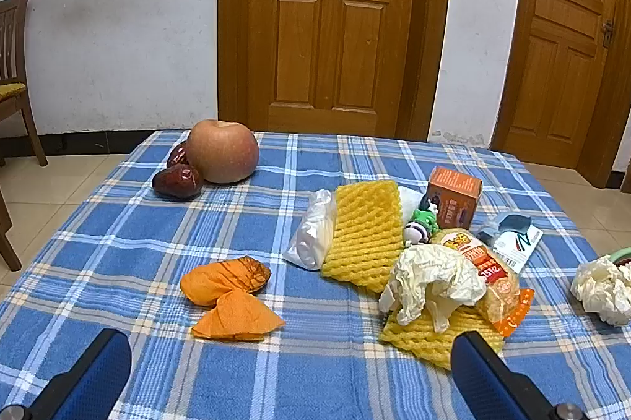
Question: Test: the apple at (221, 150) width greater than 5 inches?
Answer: no

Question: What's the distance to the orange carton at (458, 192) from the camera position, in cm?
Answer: 31.7 centimeters

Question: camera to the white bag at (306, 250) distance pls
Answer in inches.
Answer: 11.2 inches

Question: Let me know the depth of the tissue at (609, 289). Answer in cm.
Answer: 22.1 centimeters

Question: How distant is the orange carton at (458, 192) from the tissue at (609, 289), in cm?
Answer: 16.2 centimeters

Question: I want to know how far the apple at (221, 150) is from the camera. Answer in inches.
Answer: 14.4 inches

